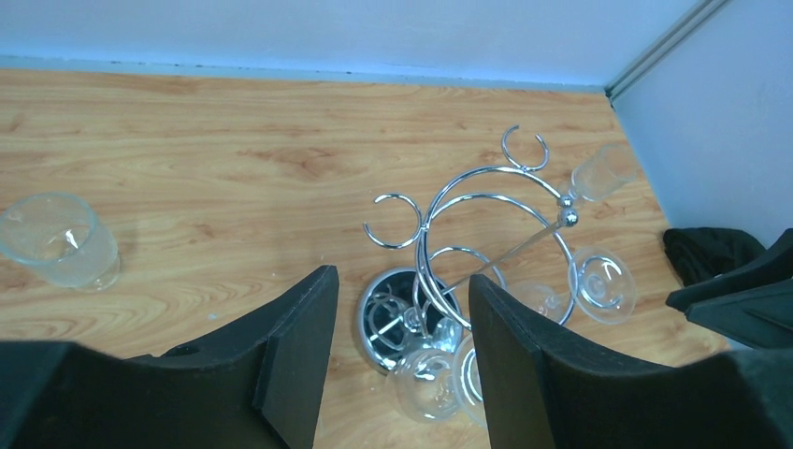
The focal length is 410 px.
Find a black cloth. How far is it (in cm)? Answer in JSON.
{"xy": [709, 252], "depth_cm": 68.9}
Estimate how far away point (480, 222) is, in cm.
63.4
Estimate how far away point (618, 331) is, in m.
0.64
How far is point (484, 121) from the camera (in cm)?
72.6
